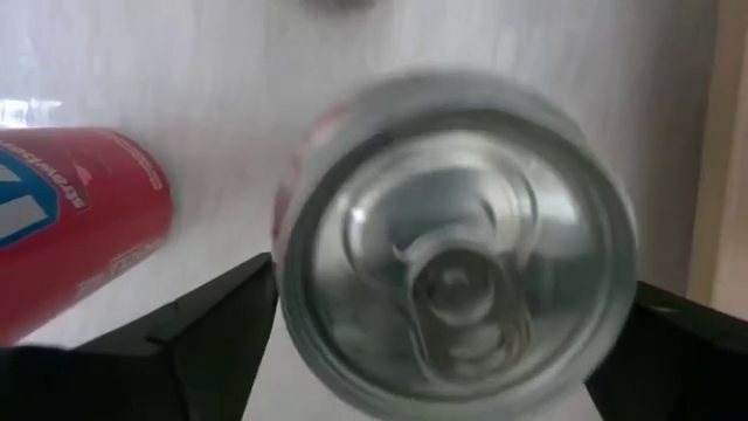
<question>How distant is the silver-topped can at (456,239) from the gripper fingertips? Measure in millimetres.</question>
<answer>Roughly 42 mm.</answer>
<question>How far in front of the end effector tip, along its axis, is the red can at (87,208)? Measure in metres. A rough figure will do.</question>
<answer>Roughly 0.02 m.</answer>
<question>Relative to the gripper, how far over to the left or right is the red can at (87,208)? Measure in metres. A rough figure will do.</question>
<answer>Left: 0.10 m.</answer>
